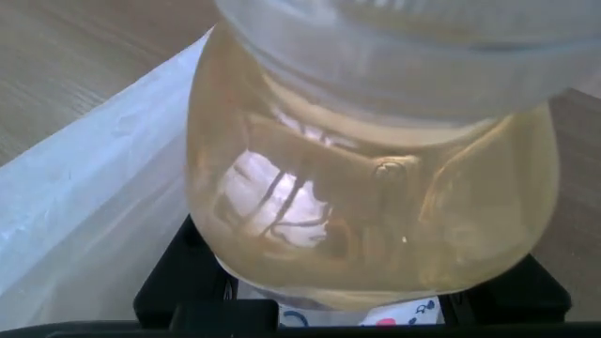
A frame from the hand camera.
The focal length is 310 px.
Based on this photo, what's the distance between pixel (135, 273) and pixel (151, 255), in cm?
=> 1.4 cm.
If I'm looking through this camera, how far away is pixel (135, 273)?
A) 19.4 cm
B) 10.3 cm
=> A) 19.4 cm
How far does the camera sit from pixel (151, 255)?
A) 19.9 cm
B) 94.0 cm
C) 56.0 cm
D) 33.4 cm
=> A) 19.9 cm
